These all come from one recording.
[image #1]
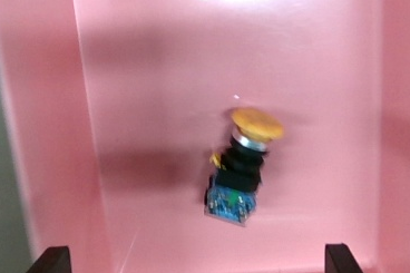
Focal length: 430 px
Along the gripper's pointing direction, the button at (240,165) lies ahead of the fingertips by 6 in.
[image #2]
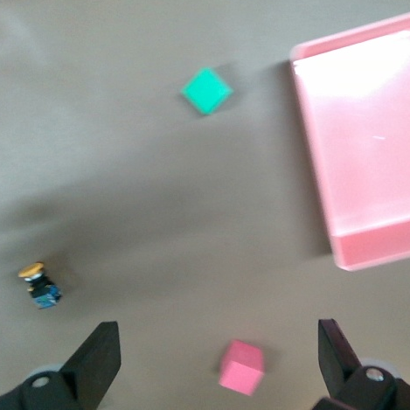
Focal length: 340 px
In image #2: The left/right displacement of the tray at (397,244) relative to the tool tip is 10 in to the right.
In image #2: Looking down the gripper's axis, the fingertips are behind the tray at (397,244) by 14 in.
